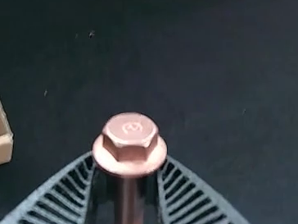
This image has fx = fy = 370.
From the camera, how far is the copper bolt @ x=127, y=203? Round it. Reply in plain English.
=> Its depth is about 12 centimetres.
From the camera, how far is the spot at pixel x=21, y=170? Round it. Reply in plain English.
=> It's roughly 30 centimetres from the lens.
The spot at pixel x=277, y=74 — depth? Round it. Reply in plain English.
=> Somewhere near 45 centimetres.
What's the camera depth reading for the spot at pixel x=294, y=52? Round it. Reply in plain English.
=> I'd estimate 48 centimetres.
Quick one: depth of the spot at pixel x=75, y=172? Round it. Reply in plain English.
=> Somewhere near 11 centimetres.
What's the straight distance from the spot at pixel x=85, y=219 over to the spot at pixel x=75, y=172? Round it. Reply in plain English.
=> Approximately 2 centimetres.
The copper bolt @ x=127, y=203 and the spot at pixel x=294, y=52: distance? Round it. Reply in plain English.
=> My estimate is 43 centimetres.
